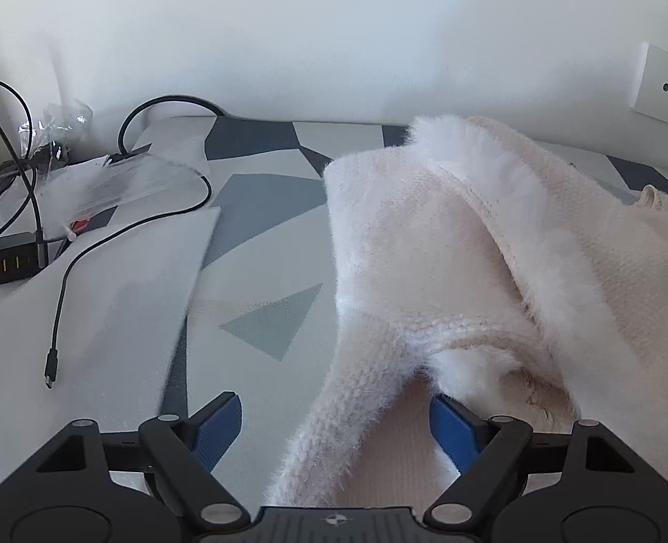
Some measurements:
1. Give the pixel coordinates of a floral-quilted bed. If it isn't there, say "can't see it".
can't see it
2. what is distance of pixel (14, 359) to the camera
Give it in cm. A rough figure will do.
Estimated at 19cm.
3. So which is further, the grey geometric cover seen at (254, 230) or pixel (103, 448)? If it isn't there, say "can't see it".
The grey geometric cover seen at (254, 230) is more distant.
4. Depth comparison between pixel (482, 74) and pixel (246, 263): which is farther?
That would be pixel (482, 74).
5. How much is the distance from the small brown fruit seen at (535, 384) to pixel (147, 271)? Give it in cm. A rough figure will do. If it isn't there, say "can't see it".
can't see it
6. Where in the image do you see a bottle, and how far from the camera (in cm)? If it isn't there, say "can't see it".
can't see it
